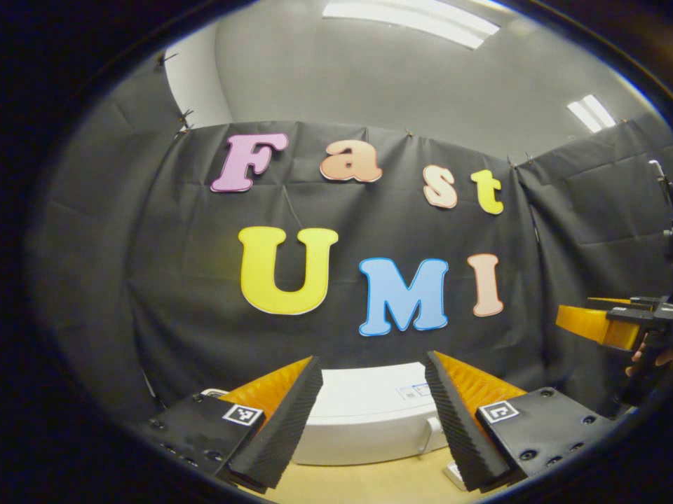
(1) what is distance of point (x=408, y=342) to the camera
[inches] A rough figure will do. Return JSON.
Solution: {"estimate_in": 29}
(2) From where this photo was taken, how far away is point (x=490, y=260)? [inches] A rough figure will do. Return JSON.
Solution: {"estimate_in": 33}
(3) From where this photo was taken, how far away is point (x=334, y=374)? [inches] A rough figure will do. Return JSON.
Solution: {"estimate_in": 22}
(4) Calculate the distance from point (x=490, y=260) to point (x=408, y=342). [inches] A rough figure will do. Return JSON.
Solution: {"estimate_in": 22}
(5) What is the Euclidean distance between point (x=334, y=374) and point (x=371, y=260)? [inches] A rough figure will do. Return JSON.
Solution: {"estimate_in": 18}
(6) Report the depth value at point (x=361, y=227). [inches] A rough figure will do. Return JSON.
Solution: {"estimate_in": 33}
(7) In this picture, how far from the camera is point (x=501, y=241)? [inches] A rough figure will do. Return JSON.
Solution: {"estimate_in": 35}
